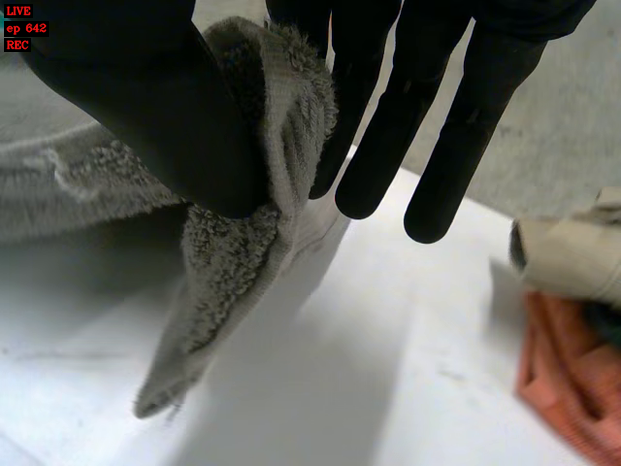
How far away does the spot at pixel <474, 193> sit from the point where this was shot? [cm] 57.1cm
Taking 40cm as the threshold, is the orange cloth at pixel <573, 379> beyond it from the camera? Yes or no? No
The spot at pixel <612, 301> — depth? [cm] 21.5cm
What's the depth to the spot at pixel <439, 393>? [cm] 23.0cm
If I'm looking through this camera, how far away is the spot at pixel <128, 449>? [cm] 15.8cm
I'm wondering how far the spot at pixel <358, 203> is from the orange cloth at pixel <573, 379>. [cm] 19.8cm
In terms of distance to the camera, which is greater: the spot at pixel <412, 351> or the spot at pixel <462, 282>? The spot at pixel <462, 282>
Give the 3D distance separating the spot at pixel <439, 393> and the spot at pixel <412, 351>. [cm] 3.1cm
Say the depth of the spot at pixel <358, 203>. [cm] 14.9cm
